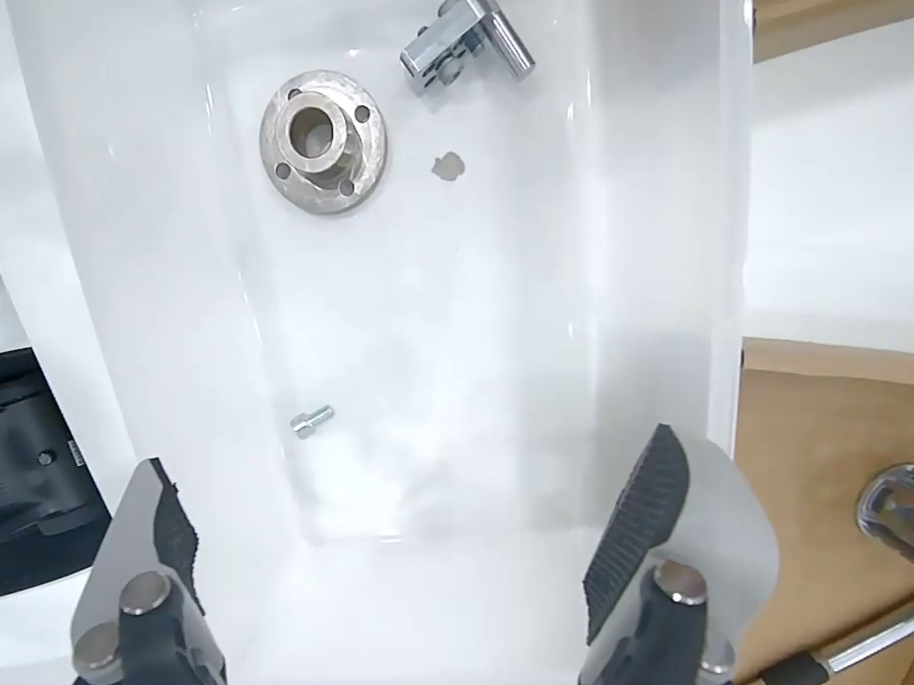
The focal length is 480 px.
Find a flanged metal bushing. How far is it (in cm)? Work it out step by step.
Position in the image: (321, 134)
Opposite edges: (277, 187), (369, 96)
Span in pixels = √((369 - 277)² + (187 - 96)²) = 129 px
Physical span ≈ 5.8 cm
Depth = focal length · physical span / span in pixels = 480 · 5.8 / 129 = 21.6 cm
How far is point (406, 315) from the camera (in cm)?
23.8
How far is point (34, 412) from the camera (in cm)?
61.2
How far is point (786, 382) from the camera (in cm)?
22.4
